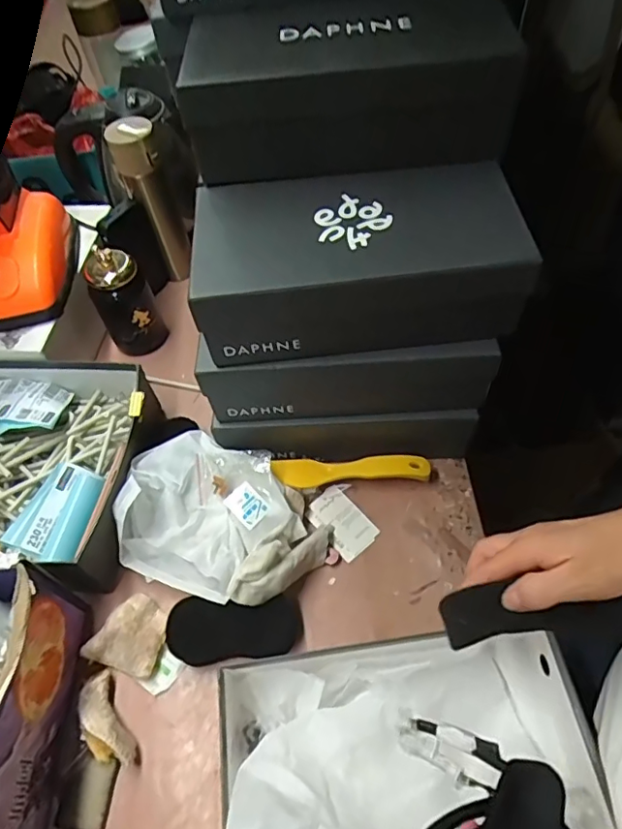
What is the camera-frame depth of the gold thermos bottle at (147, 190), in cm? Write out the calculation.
Edge pixels: (123, 117), (177, 282)
Physical size across the line of sight ≈ 25.3 cm
Size in the image = √((177 - 123)² + (282 - 117)²) = 174 px
Focal length ≈ 550 px
Depth = focal length · physical size / size in the image = 550 · 25.3 / 174 = 80.0 cm
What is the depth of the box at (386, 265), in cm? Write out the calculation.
Edge pixels: (190, 282), (540, 253)
Physical size across the line of sight ≈ 33.5 cm
Size in the image = √((540 - 190)² + (282 - 253)²) = 351 px
Depth = focal length · physical size / size in the image = 550 · 33.5 / 351 = 52.5 cm
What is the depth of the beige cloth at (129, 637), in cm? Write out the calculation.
Edge pixels: (144, 593), (113, 669)
Physical size across the line of sight ≈ 8.5 cm
Size in the image = √((144 - 113)² + (669 - 593)²) = 82 px
Depth = focal length · physical size / size in the image = 550 · 8.5 / 82 = 57.0 cm
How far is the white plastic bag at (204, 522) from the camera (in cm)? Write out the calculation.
Edge pixels: (130, 465), (305, 534)
Physical size across the line of sight ≈ 20.6 cm
Size in the image = √((305 - 130)² + (534 - 465)²) = 188 px
Depth = focal length · physical size / size in the image = 550 · 20.6 / 188 = 60.3 cm
